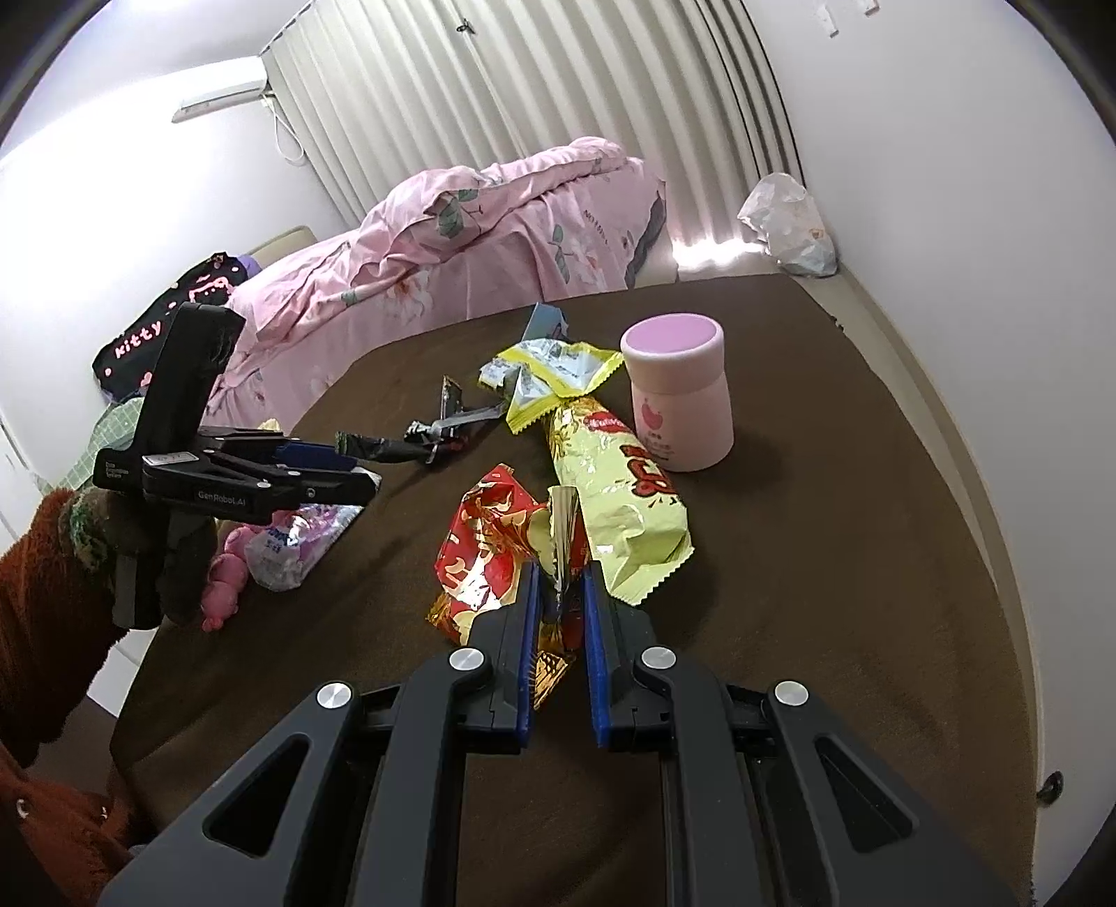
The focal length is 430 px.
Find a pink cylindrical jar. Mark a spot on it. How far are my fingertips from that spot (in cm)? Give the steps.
Where the fingertips would meet: at (562, 588), depth ≈ 12.9 cm
Pink cylindrical jar: at (681, 398), depth ≈ 18.9 cm
Forward = object depth - fingertip depth = 18.9 - 12.9 = 6.0 cm
Right of the fingertips ≈ 5.4 cm
Down from the fingertips ≈ -6.8 cm
Distance = √(forward² + right² + down²) = √(6.0² + 5.4² + (-6.8)²) = 10.6 cm
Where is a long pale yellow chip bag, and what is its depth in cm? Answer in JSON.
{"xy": [621, 503], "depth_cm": 16.7}
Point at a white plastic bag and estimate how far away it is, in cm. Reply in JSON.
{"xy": [789, 224], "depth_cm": 130.4}
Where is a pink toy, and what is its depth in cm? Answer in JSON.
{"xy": [227, 580], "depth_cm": 21.9}
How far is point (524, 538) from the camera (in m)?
0.125
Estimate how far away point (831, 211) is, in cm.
121.0
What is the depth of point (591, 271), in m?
0.630
